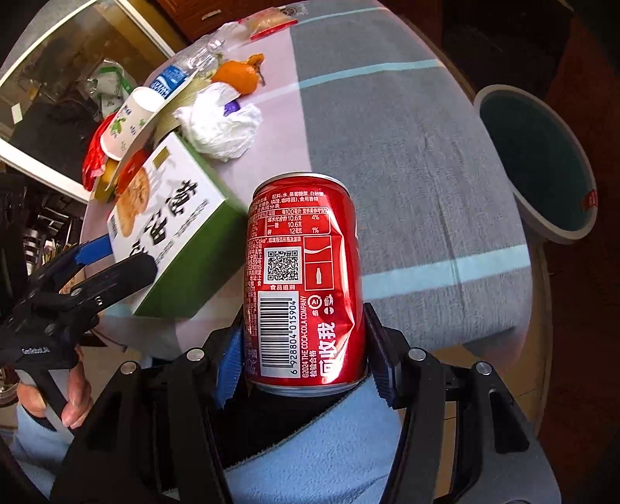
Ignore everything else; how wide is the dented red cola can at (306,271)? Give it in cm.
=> Just about 4.7 centimetres.
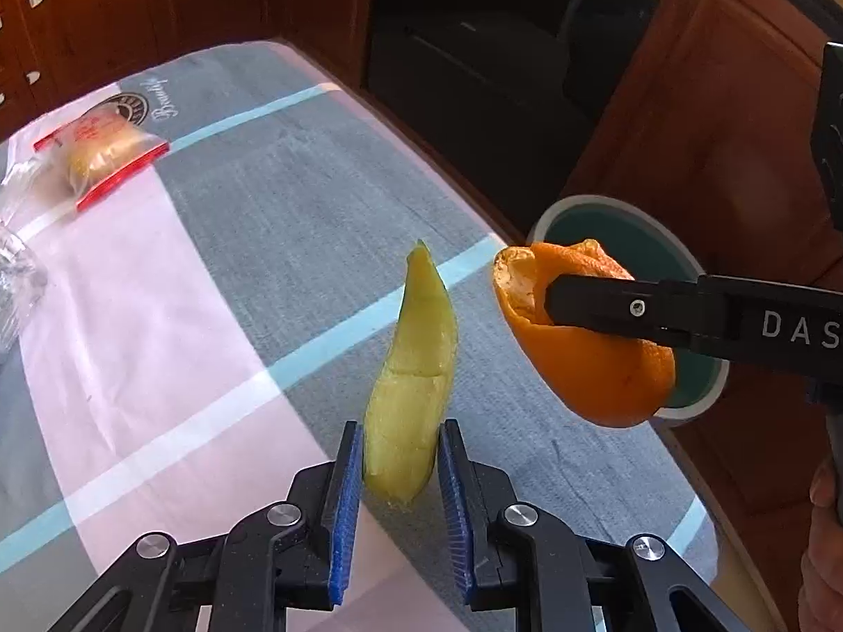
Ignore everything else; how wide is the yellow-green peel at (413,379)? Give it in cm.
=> Just about 2.3 centimetres.
